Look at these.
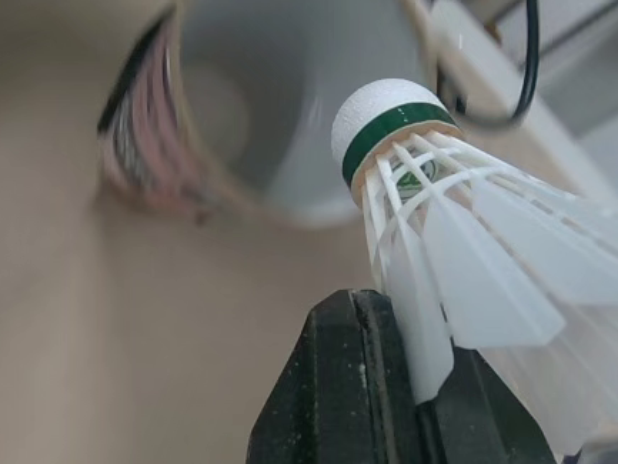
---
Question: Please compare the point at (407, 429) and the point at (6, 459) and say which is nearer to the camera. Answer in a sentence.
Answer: That would be the point at (407, 429).

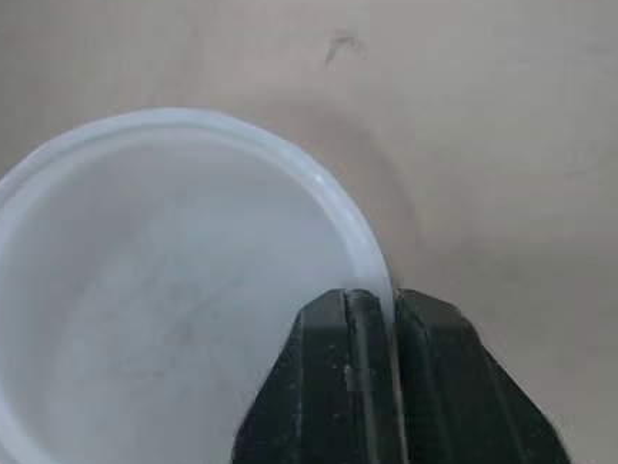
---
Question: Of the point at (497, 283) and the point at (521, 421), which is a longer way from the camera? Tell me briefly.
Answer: Farther: the point at (497, 283)

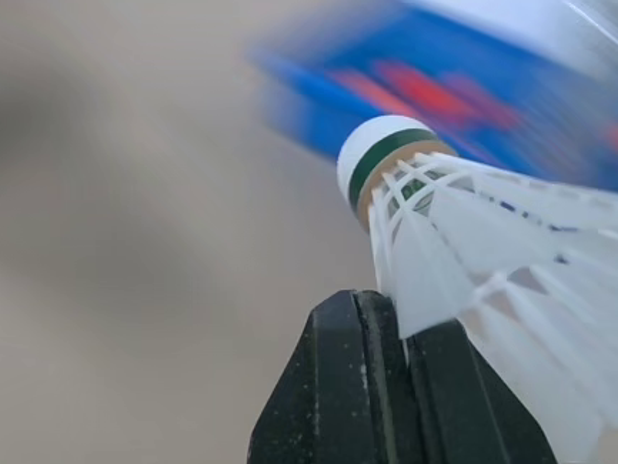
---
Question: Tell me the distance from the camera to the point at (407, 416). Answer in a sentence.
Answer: I'd estimate 0.061 m.

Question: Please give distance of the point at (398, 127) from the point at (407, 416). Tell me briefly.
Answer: About 0.070 m apart.

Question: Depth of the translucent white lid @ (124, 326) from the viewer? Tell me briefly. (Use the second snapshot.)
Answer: Somewhere near 0.103 m.

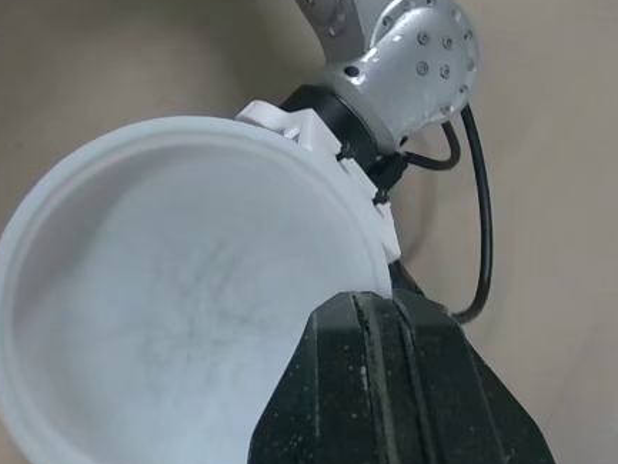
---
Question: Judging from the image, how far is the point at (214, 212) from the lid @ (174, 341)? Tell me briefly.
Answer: Straight line: 0.027 m.

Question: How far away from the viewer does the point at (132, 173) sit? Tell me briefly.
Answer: Maybe 0.096 m.

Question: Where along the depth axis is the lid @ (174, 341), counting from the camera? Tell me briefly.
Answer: Roughly 0.109 m from the viewpoint.

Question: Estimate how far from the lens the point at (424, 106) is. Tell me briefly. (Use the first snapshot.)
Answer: About 0.109 m from the camera.

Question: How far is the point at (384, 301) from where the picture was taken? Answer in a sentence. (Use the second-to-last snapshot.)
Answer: I'd say 0.077 m.

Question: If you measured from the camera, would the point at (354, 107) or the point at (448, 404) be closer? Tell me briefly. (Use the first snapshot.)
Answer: The point at (448, 404), I think.

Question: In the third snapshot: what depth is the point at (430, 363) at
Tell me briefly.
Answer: 0.065 m from the camera.

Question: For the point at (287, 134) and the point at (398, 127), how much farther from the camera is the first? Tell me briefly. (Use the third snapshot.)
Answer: 0.307 m more distance.

